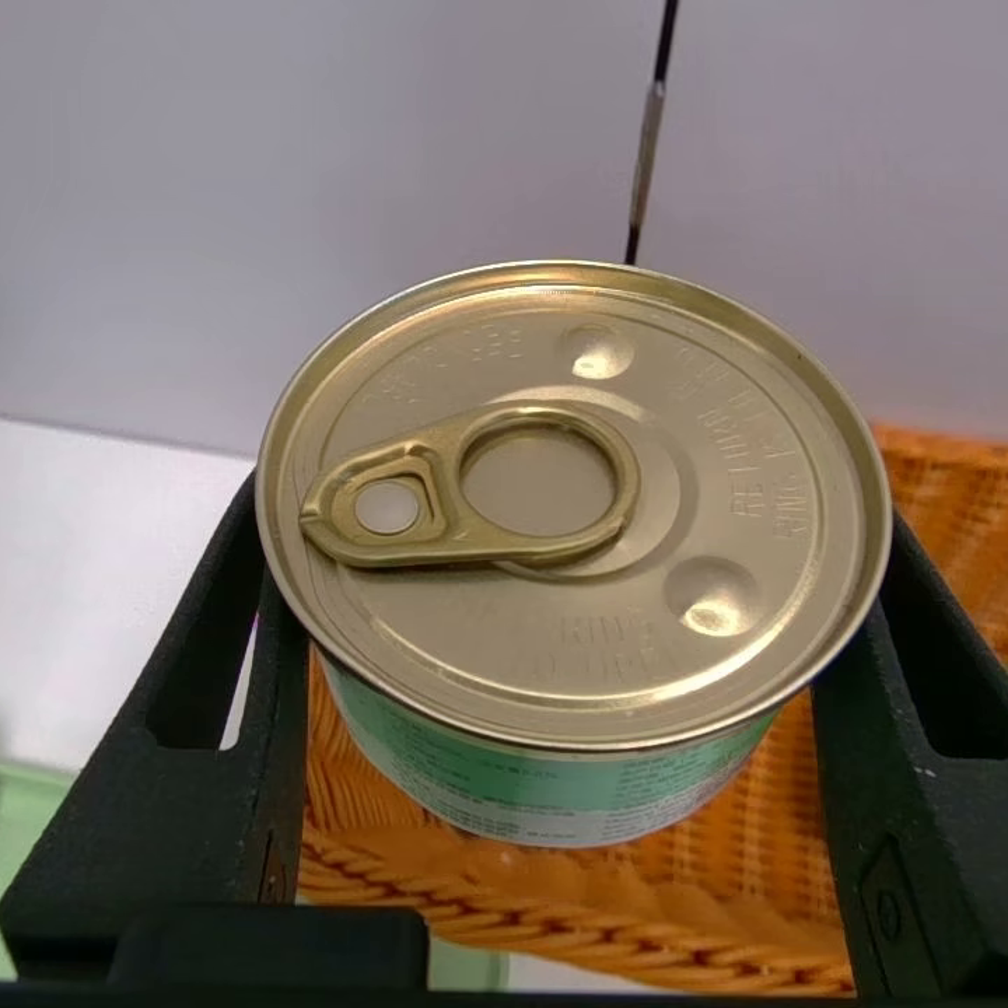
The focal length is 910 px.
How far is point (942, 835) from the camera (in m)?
0.081
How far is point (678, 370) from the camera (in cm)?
12.2
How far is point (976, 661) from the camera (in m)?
0.097
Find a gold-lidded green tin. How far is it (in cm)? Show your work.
Position in the image: (574, 480)
Edge pixels: (365, 752), (740, 306)
Apparent size = sqrt((740 - 365)**2 + (752 - 306)**2) = 583 px
True size ~ 7.8 cm
Distance = focal length * true size / apparent size = 910 * 7.8 / 583 = 12.2 cm
